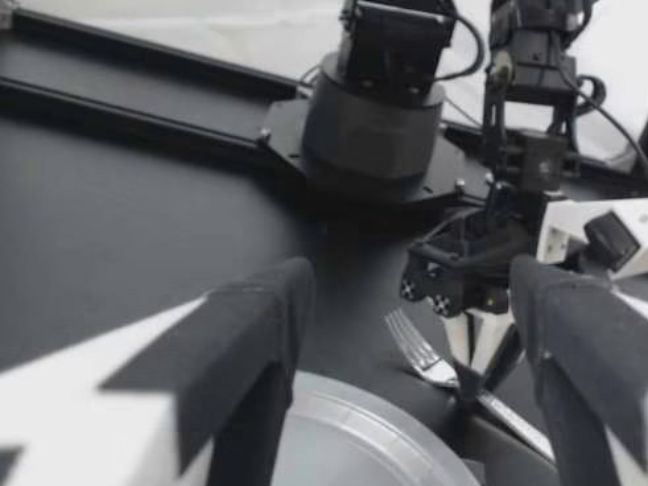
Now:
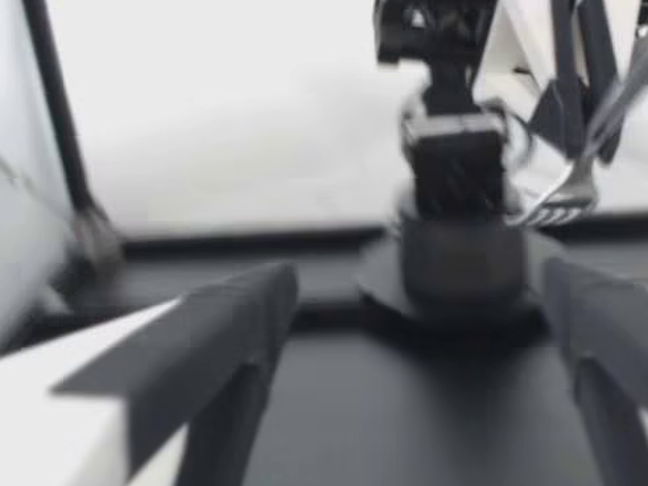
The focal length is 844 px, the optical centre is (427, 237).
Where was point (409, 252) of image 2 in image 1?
[321, 115]
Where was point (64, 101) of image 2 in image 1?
out of view
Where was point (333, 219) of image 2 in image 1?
[241, 61]
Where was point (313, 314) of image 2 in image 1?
[205, 147]
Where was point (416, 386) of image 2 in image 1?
[293, 245]
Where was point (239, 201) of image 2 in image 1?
[150, 10]
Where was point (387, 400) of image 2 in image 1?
[261, 250]
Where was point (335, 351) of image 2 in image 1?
[219, 189]
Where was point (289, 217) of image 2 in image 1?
[198, 44]
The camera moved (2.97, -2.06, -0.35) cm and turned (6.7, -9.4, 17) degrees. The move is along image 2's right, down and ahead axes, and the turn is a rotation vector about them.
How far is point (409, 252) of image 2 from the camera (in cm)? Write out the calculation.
In image 1: (321, 115)
Lens distortion: small
Corrected for the turn = (321, 115) rotated by (-6.7, 9.4, -17) degrees = (442, 229)
Disparity in x = 442 - 409 = 33 px
Pixels from centre = 442 - 427 = 15 px
Depth = (focal length · move right - pixels from centre · move ahead) / disparity = (844 · 2.97 - 15 · (-0.35)) / 33 = (2506.68 - (-5.25)) / 33 = 2511.93 / 33 = 76.1 cm
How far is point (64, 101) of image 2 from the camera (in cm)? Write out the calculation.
In image 1: out of view, so can't triangulate
Depth by eye ≈ 89.9 cm
